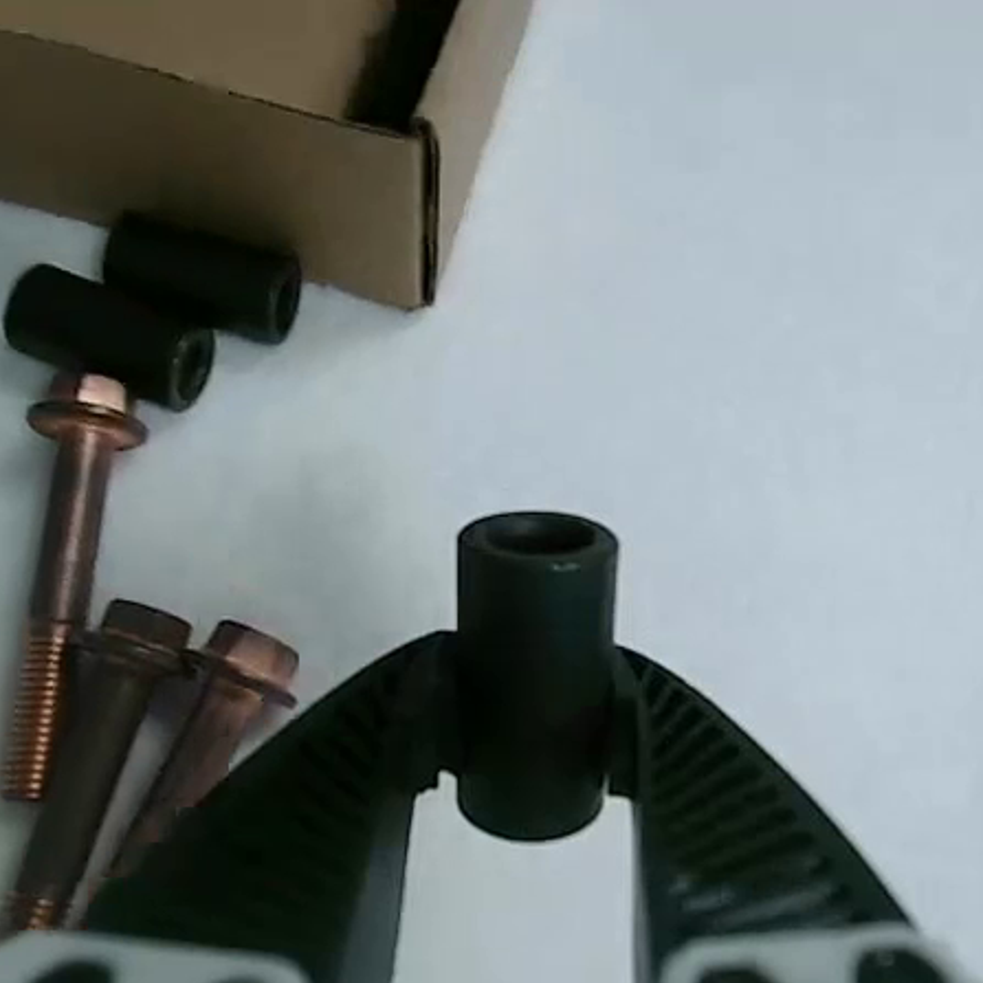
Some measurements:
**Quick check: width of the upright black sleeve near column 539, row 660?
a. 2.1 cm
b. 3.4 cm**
a.

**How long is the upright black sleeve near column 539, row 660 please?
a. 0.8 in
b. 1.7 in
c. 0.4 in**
b.

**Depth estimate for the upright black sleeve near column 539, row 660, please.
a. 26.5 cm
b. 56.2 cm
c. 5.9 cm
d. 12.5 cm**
d.

